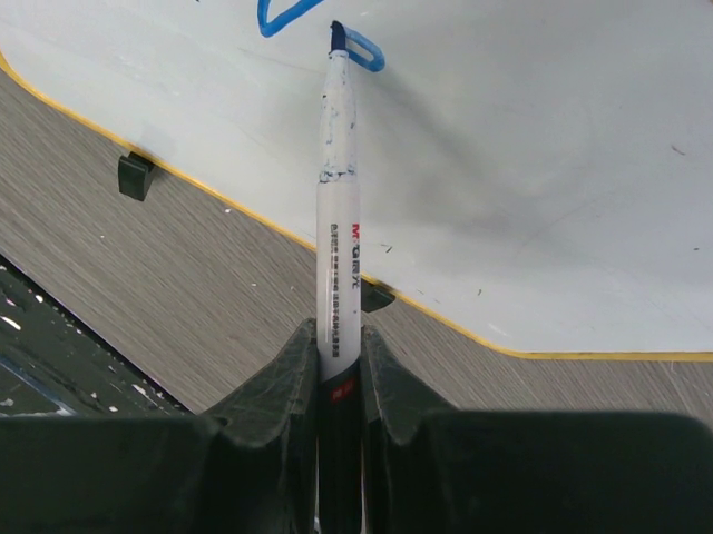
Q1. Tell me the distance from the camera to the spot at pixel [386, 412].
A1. Around 79 mm.

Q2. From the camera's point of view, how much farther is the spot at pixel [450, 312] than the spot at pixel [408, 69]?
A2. Around 153 mm.

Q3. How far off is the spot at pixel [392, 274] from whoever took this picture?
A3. Around 245 mm.

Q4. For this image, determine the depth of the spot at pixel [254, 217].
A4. Around 252 mm.

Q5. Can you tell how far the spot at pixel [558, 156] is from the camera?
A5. Around 113 mm.

